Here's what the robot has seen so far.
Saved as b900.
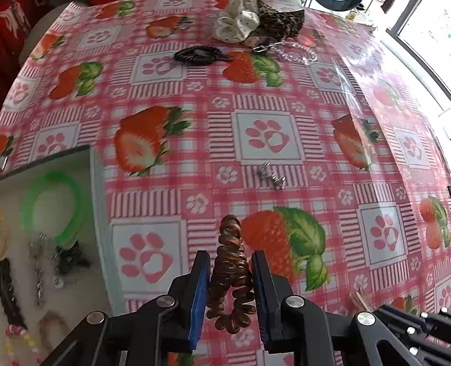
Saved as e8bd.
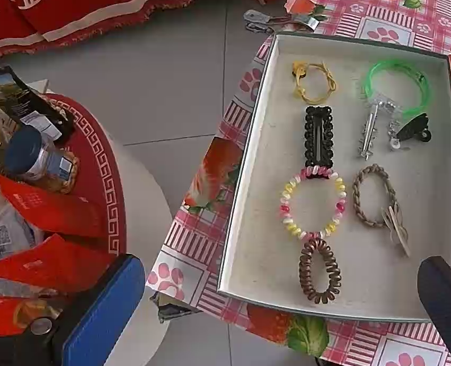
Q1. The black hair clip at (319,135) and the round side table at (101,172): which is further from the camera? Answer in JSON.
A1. {"value": "round side table"}

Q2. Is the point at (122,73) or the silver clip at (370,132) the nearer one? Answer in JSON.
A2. {"value": "silver clip at (370,132)"}

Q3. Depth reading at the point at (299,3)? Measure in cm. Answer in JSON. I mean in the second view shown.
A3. {"value_cm": 40.0}

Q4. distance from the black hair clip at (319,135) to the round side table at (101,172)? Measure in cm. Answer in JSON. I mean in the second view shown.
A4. {"value_cm": 46.9}

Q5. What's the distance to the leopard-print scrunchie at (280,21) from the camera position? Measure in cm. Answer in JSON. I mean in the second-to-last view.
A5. {"value_cm": 31.5}

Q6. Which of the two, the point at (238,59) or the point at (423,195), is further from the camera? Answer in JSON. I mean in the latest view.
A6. {"value": "point at (238,59)"}

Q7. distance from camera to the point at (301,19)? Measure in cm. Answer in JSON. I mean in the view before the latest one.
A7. {"value_cm": 34.7}

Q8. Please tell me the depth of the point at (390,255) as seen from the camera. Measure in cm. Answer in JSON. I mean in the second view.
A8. {"value_cm": 27.8}

